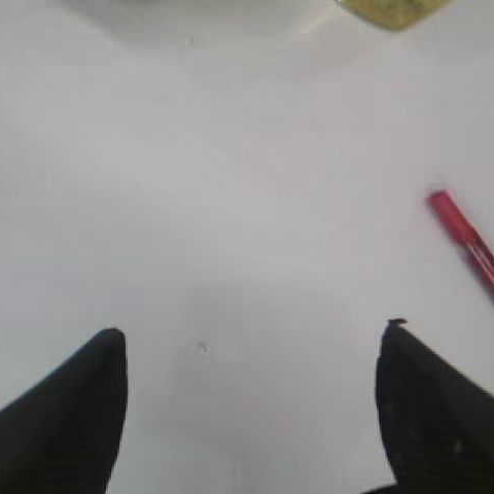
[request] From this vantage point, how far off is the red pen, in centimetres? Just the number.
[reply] 31.4
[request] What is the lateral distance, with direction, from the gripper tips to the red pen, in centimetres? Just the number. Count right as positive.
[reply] +14.3
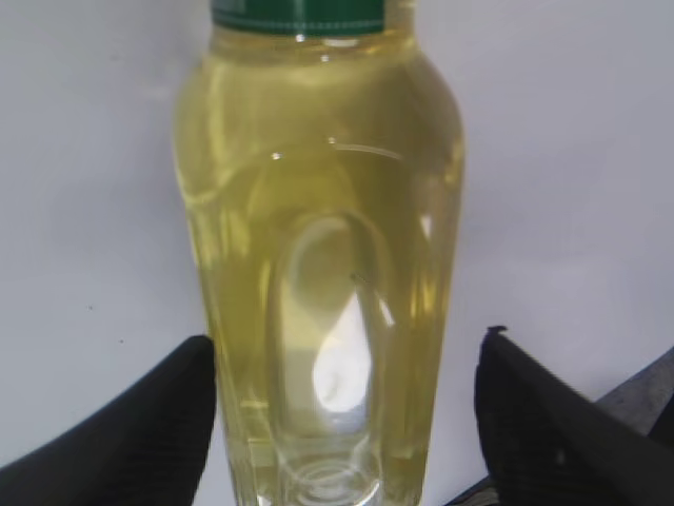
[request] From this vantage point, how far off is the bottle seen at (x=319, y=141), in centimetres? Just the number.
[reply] 14.9
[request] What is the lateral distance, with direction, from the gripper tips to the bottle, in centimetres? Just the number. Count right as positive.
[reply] -0.8
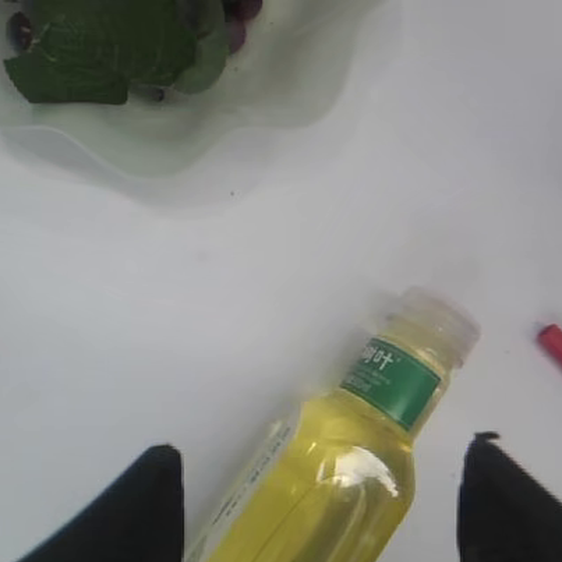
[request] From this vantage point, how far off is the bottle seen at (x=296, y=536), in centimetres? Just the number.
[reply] 27.6
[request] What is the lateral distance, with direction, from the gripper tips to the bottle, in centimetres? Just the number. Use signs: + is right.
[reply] -0.9
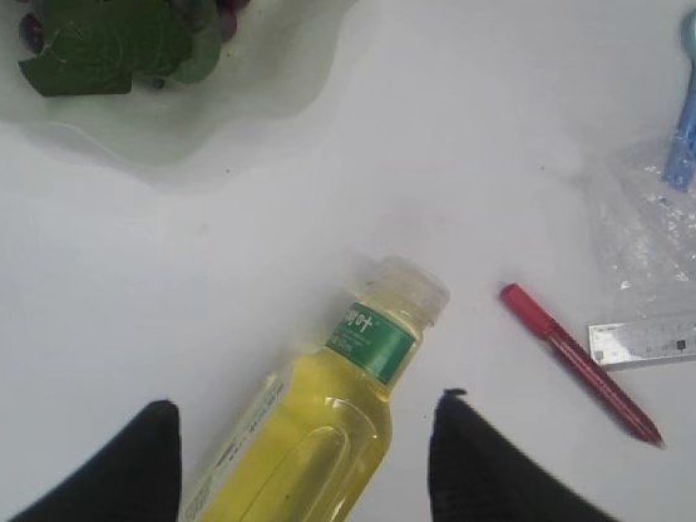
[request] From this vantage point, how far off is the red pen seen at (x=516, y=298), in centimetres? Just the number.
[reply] 35.3
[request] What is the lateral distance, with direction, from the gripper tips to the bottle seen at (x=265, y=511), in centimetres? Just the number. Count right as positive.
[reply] -1.7
